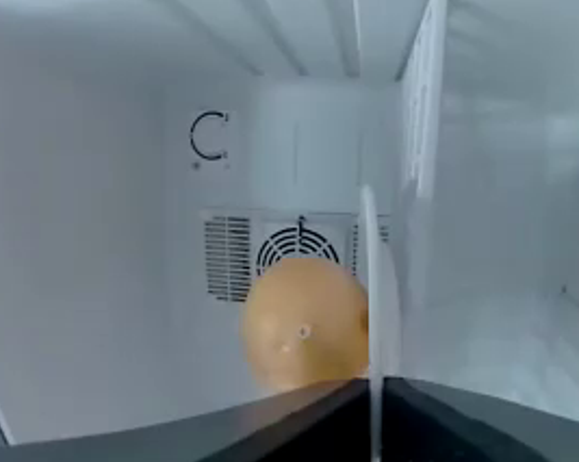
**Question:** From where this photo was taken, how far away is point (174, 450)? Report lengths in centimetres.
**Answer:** 7 centimeters.

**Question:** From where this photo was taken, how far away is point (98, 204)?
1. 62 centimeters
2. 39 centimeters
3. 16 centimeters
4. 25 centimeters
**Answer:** 4. 25 centimeters

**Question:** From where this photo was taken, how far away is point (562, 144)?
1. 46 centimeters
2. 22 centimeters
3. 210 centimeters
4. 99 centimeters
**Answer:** 2. 22 centimeters

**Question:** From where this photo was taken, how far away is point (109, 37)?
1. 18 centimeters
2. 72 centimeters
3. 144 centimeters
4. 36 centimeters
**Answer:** 1. 18 centimeters

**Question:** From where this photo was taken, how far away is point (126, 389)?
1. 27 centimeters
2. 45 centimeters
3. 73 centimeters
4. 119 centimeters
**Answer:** 1. 27 centimeters

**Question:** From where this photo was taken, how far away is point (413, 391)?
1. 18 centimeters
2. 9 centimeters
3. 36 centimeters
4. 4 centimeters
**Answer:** 2. 9 centimeters

